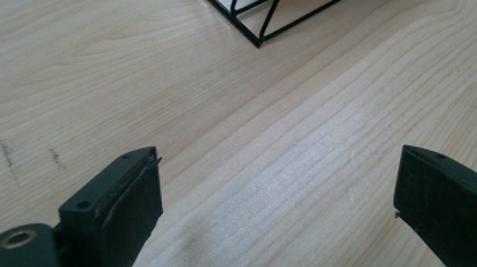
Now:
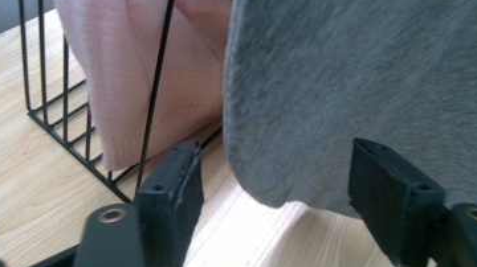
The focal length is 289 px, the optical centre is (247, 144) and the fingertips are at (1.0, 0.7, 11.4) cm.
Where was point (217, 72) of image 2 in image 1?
out of view
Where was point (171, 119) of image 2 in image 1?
out of view
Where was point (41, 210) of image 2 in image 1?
[154, 27]
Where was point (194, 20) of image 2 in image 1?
out of view
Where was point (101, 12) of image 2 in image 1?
out of view
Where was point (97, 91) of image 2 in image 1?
out of view
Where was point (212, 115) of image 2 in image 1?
out of view
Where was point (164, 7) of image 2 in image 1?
out of view
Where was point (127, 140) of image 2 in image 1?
out of view
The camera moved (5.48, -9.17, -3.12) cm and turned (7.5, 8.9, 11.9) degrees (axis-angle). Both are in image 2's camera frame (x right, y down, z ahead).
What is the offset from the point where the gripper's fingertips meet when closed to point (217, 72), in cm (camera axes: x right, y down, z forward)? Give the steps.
Match in image 1: out of view, so can't triangulate
Depth ~ 23.9 cm
Right of the camera = (x - centre x) * depth / focal length = (217 - 247) * 23.9 / 289 = -2.5 cm
Down from the camera = (y - centre y) * depth / focal length = (72 - 144) * 23.9 / 289 = -6.0 cm
Offset = (right, down, depth) - fingertips = (-2.5, -6.0, 23.9) - (1.0, 0.7, 11.4) = (-3.5, -6.7, 12.5) cm
Between the fingers? no
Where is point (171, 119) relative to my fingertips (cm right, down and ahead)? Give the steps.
Match in image 1: out of view, so can't triangulate
Depth ~ 23.5 cm
Right of the camera = (x - centre x) * depth / focal length = (171 - 247) * 23.5 / 289 = -6.2 cm
Down from the camera = (y - centre y) * depth / focal length = (119 - 144) * 23.5 / 289 = -2.0 cm
Offset = (right, down, depth) - fingertips = (-6.2, -2.0, 23.5) - (1.0, 0.7, 11.4) = (-7.2, -2.7, 12.1) cm
Between the fingers? no
